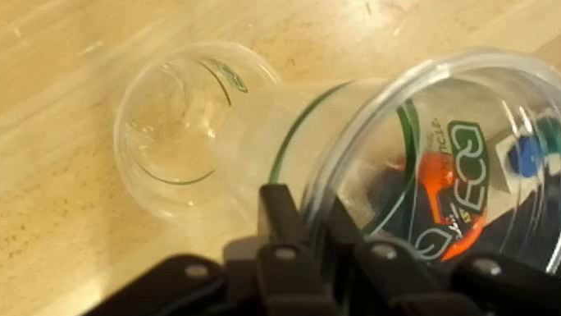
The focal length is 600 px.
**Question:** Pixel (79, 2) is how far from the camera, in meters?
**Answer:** about 0.365 m

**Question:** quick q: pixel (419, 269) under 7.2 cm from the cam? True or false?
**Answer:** false

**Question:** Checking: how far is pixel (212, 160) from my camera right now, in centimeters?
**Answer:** about 42.4 cm

